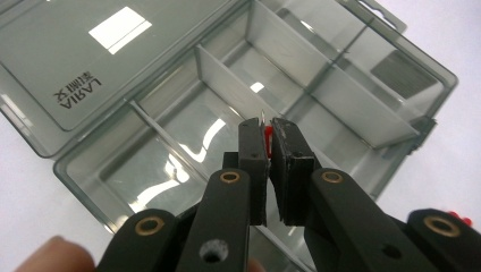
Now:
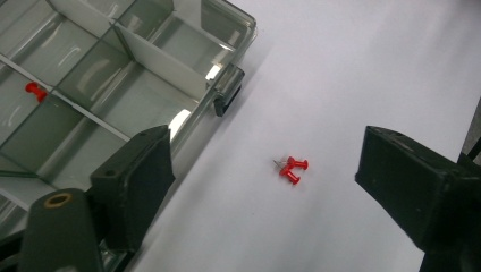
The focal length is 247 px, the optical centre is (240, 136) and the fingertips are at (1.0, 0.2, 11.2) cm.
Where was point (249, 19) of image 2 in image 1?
[449, 78]
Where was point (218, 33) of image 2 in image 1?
[398, 86]
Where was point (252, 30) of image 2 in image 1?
[450, 89]
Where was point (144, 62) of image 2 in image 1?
[321, 97]
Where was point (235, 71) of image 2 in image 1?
[429, 123]
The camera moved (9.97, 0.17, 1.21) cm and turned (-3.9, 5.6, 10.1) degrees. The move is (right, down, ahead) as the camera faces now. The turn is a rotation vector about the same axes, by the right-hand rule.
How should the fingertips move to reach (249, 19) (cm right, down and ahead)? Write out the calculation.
Same point in image 1: (449, 78)
Lens distortion: small
With the camera's turn undone = (449, 78) rotated by (3.9, -5.6, -10.1) degrees = (401, 33)
Shift in x = 401 − 249 = 152 px
Pixels from centre = 401 − 240 = 161 px
Depth = (focal length × move right − pixels from centre × move ahead) / shift = (247 × 9.97 − 161 × 1.21) / 152 = (2462.59 − 194.81) / 152 = 2267.78 / 152 = 14.9 cm
Right of the camera = (x − centre x) × depth / focal length = (249 − 240) × 14.9 / 247 = 0.5 cm
Down from the camera = (y − centre y) × depth / focal length = (19 − 136) × 14.9 / 247 = -7.1 cm
Offset = (right, down, depth) − fingertips = (0.5, -7.1, 14.9) − (1.0, 0.2, 11.2) = (-0.5, -7.3, 3.7) cm
Is that point where the fingertips would close? no
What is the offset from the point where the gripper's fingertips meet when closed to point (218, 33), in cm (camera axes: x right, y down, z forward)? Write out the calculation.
Same point in image 1: (398, 86)
Lens distortion: small
With the camera's turn undone = (398, 86) rotated by (3.9, -5.6, -10.1) degrees = (357, 47)
Shift in x = 357 − 218 = 139 px
Pixels from centre = 357 − 240 = 117 px
Depth = (focal length × move right − pixels from centre × move ahead) / shift = (247 × 9.97 − 117 × 1.21) / 139 = (2462.59 − 141.57) / 139 = 2321.02 / 139 = 16.7 cm
Right of the camera = (x − centre x) × depth / focal length = (218 − 240) × 16.7 / 247 = -1.5 cm
Down from the camera = (y − centre y) × depth / focal length = (33 − 136) × 16.7 / 247 = -7.0 cm
Offset = (right, down, depth) − fingertips = (-1.5, -7.0, 16.7) − (1.0, 0.2, 11.2) = (-2.5, -7.2, 5.5) cm
Is that point where the fingertips would close? no
